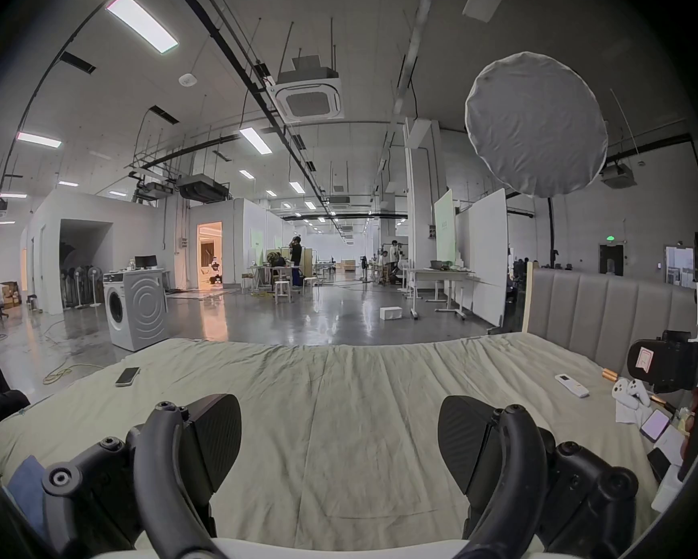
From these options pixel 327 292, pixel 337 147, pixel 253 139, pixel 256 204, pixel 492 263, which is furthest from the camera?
pixel 256 204

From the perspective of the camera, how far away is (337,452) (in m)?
0.368

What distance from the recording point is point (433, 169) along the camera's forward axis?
5.706m

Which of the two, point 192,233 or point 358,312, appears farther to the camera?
point 192,233

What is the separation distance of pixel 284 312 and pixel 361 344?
2.002 meters

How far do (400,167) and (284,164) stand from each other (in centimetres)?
368.7

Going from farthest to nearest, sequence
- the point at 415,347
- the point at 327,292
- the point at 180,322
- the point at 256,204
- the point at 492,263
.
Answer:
the point at 256,204
the point at 327,292
the point at 180,322
the point at 492,263
the point at 415,347

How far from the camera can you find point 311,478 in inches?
11.61

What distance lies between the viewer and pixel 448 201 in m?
3.847

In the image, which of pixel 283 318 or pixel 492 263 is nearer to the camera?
pixel 492 263

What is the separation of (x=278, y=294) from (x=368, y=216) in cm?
405.4

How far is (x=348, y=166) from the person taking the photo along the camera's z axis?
7462 millimetres

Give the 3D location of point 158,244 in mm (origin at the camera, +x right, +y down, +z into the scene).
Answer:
(-6058, -1228, 5597)

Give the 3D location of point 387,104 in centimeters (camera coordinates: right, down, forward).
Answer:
(98.7, -436.2, 462.1)

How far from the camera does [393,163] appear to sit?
666.3 centimetres

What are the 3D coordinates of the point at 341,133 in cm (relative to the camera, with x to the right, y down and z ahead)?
(-20.0, -440.1, 602.6)

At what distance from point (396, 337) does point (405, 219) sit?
562.8 centimetres

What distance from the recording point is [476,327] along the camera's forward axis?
9.001 ft

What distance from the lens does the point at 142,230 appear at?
499.8 centimetres

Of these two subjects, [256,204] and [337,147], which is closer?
[337,147]

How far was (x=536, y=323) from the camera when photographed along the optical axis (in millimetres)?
917

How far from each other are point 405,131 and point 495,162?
19.116 ft

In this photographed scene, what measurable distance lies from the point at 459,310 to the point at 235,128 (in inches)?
246.32
